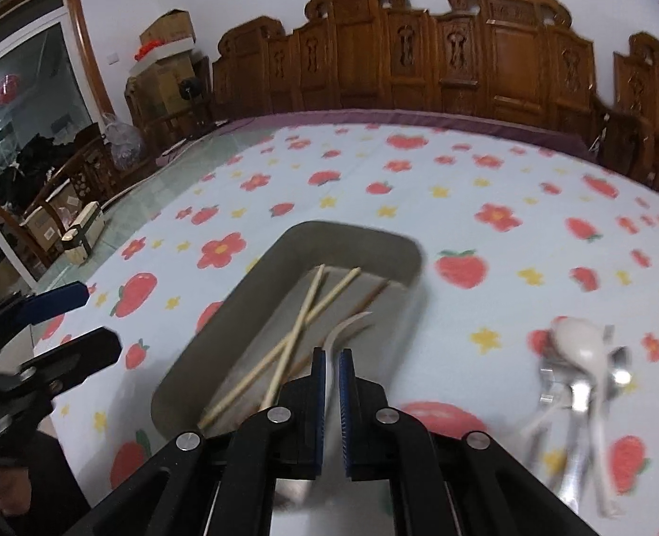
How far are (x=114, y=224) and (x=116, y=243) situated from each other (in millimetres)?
132

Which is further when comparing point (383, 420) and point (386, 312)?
point (386, 312)

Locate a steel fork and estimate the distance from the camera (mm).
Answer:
[331,335], 215 mm

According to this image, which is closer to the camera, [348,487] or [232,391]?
[348,487]

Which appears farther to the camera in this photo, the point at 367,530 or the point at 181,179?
the point at 181,179

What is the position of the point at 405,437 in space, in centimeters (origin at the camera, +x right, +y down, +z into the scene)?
(2.1, 4.5, 6.7)

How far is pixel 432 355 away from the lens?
7.86 inches

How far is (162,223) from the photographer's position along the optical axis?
46.3cm

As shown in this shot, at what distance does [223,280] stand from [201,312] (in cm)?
4.7

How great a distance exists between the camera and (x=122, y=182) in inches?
53.40

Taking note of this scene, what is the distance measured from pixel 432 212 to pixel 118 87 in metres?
2.323

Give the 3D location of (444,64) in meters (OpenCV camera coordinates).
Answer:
(0.466, -0.846, 0.914)

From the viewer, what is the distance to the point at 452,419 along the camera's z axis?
0.530 feet

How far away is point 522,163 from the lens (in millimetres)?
397

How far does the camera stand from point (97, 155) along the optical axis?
0.944 metres

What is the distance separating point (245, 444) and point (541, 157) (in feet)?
1.972

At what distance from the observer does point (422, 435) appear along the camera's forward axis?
0.066 m

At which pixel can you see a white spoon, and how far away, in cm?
(579, 341), 14.8 cm

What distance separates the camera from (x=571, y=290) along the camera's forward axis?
0.682 ft
